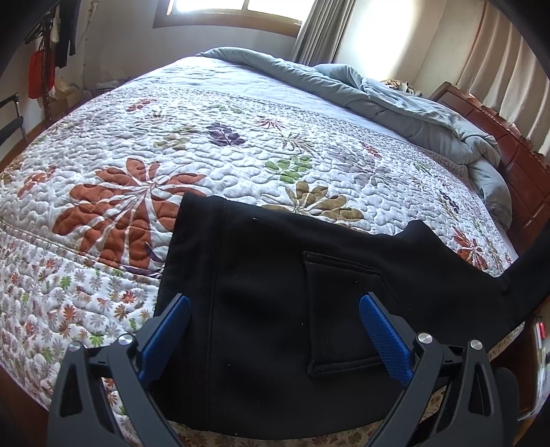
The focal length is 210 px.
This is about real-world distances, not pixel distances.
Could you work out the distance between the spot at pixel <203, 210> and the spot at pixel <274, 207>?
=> About 10.0 cm.
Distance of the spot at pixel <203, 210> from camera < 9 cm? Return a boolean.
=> False
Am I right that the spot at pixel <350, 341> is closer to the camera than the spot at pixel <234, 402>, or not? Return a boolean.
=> False
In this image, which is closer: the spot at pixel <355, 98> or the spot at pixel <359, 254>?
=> The spot at pixel <359, 254>.
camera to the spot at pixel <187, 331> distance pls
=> About 10.3 cm.
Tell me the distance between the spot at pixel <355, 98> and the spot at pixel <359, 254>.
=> About 93.0 cm.
